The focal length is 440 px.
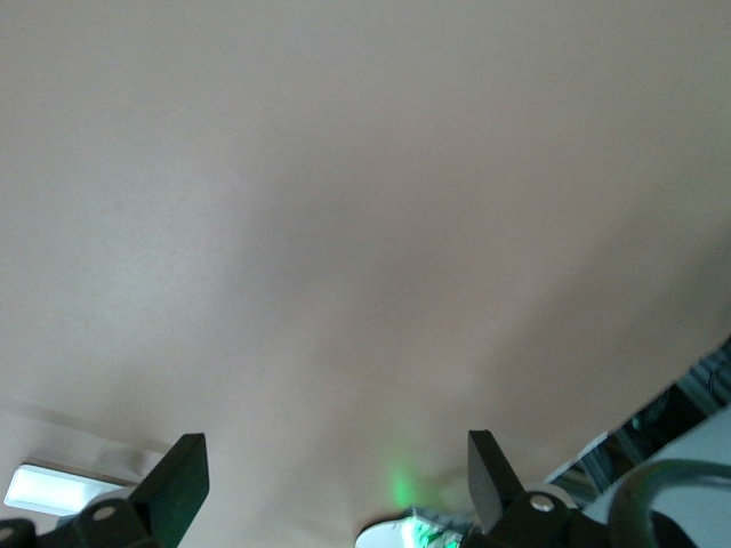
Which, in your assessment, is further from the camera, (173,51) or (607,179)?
(607,179)

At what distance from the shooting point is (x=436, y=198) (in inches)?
20.52

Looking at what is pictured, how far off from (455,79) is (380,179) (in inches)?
5.12

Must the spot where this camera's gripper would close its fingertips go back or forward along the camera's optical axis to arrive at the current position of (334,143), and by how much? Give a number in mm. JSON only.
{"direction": "forward", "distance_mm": 314}

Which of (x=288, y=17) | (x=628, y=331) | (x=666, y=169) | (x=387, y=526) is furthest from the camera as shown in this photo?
(x=387, y=526)

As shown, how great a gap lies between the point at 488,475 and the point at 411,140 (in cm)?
41.7

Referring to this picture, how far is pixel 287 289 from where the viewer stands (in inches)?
22.31

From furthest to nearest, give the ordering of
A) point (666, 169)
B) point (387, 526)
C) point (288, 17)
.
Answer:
1. point (387, 526)
2. point (666, 169)
3. point (288, 17)

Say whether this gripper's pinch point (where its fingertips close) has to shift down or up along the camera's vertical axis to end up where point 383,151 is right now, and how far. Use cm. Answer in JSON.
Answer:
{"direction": "up", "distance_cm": 19.7}

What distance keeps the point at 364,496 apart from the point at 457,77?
0.730 m

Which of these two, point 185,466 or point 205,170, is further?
point 205,170

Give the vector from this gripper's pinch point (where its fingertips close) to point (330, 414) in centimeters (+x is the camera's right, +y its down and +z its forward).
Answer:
(-4.9, 16.1, 53.5)

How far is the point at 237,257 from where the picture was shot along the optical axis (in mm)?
535

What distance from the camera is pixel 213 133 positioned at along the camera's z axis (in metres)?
0.460

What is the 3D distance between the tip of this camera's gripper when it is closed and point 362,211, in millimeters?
383

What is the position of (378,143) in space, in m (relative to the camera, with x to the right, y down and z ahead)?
(0.011, -0.145, 0.482)

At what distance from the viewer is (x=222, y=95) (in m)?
0.443

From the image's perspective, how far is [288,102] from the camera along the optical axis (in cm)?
45.2

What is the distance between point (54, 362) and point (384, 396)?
46.6 cm

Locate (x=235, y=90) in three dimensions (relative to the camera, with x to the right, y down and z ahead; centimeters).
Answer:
(-13.3, -18.6, 44.2)

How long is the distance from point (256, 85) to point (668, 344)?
0.703m

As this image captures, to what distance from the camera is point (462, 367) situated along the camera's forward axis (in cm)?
66.9

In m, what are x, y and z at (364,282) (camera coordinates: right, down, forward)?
(-0.004, 0.009, 0.573)

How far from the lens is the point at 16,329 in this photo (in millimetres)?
559

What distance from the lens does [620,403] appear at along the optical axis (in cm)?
75.4

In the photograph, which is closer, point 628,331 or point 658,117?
point 658,117

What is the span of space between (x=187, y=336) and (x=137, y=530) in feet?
1.732
